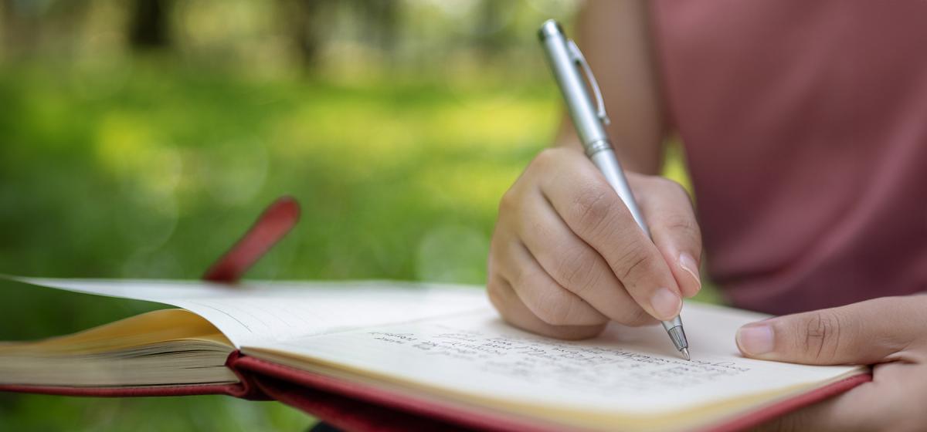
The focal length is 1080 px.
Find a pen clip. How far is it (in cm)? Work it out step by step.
Position in the image: (590, 79)
Opposite edges: (570, 40), (608, 123)
Apparent span = sqrt((608 - 570)^2 + (123 - 40)^2) = 91 px
Actual span ≈ 3.4 cm
Distance from the camera = focal length * actual span / apparent span = 1080 * 3.4 / 91 = 40.4 cm
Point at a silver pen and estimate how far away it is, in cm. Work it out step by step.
Position in the image: (596, 133)
Opposite edges: (548, 19), (687, 358)
Apparent span = sqrt((687 - 548)^2 + (358 - 19)^2) = 366 px
Actual span ≈ 13.1 cm
Distance from the camera = focal length * actual span / apparent span = 1080 * 13.1 / 366 = 38.7 cm
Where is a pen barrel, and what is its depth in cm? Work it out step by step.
Position in the image: (571, 84)
Opposite edges: (545, 22), (595, 142)
Apparent span = sqrt((595 - 545)^2 + (142 - 22)^2) = 130 px
Actual span ≈ 4.7 cm
Distance from the camera = focal length * actual span / apparent span = 1080 * 4.7 / 130 = 39.0 cm
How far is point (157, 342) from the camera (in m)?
0.333
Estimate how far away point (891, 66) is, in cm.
40.4
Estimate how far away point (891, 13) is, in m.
0.398
